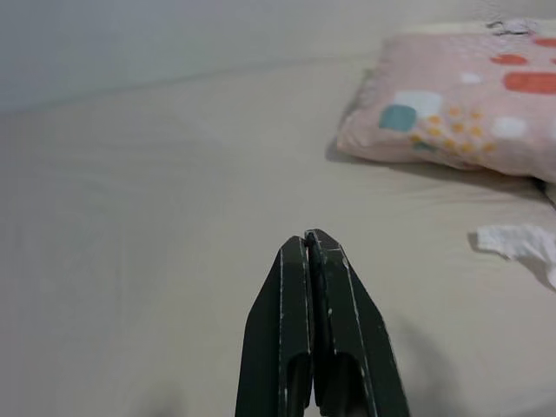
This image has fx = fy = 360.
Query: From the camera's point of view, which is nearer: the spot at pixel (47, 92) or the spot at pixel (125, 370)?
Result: spot at pixel (125, 370)
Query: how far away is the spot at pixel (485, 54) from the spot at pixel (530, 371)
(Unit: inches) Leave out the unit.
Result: 18.6
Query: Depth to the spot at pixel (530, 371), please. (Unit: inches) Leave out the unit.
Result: 14.8
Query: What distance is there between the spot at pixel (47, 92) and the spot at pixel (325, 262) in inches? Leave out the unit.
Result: 39.7
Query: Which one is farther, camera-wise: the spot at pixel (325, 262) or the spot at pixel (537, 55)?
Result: spot at pixel (537, 55)
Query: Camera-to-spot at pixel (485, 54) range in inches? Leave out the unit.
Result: 22.6
